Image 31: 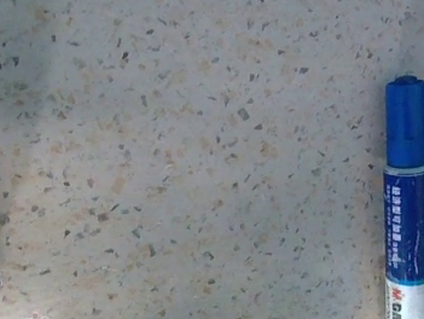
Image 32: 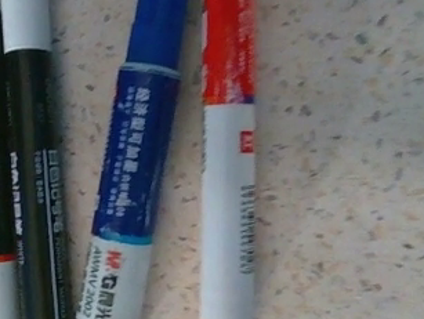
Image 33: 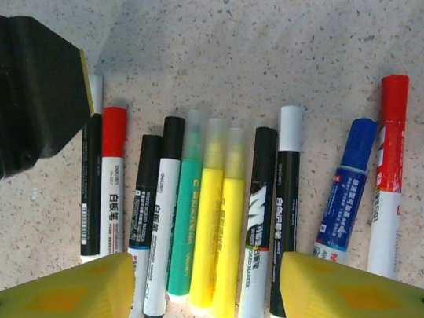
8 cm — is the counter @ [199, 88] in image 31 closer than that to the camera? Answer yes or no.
No
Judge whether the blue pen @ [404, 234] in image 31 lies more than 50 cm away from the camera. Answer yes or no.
No
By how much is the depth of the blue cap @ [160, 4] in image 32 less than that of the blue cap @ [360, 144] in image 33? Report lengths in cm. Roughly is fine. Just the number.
4
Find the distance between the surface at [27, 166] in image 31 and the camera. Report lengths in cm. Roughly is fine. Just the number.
14
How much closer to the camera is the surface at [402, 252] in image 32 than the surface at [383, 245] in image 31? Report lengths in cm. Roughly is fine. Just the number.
4
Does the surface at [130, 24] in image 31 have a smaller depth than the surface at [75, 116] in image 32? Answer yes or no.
Yes
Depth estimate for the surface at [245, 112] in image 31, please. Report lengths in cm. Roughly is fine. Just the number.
16
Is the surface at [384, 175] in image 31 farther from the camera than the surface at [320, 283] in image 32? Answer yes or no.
Yes
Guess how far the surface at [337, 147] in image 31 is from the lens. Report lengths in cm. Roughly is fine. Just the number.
18
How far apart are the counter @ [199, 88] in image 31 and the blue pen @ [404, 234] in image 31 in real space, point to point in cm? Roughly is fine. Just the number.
10
